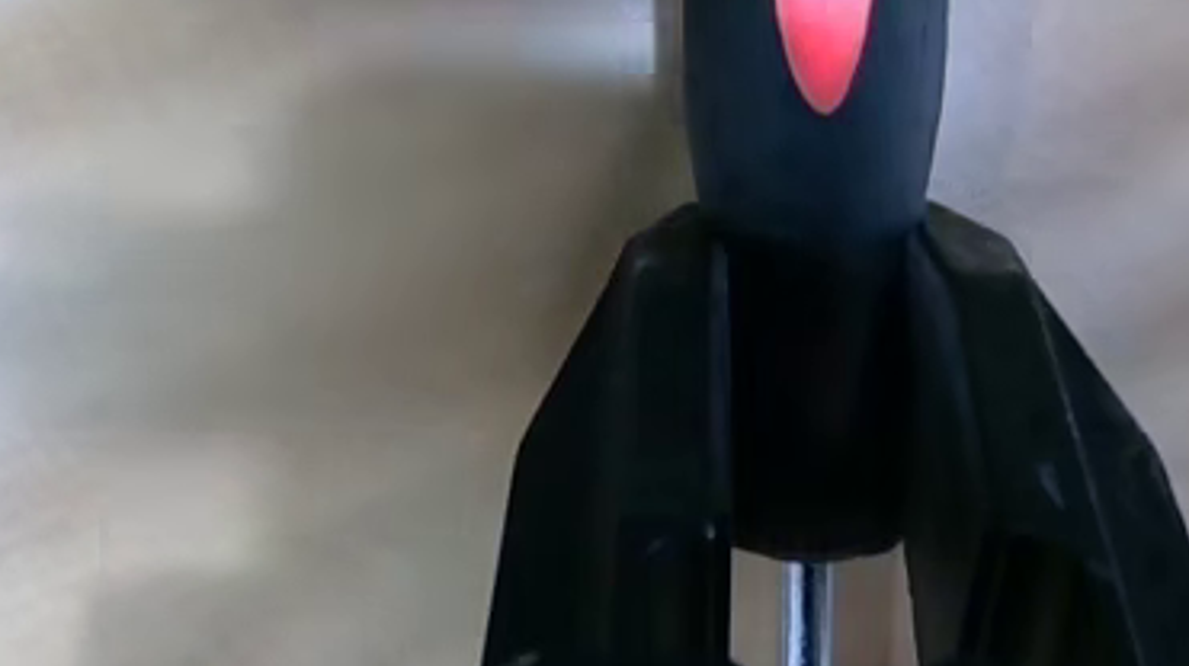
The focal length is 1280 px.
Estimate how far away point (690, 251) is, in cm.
10.6
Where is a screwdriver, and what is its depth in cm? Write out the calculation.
Pixel: (809, 17)
Endpoints: (690, 134), (934, 134)
Apparent size = 934 - 690 = 244 px
Physical size ≈ 2.0 cm
Distance = focal length * physical size / apparent size = 1280 * 2.0 / 244 = 10.5 cm
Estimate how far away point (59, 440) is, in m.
0.119
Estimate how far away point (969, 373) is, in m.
0.092
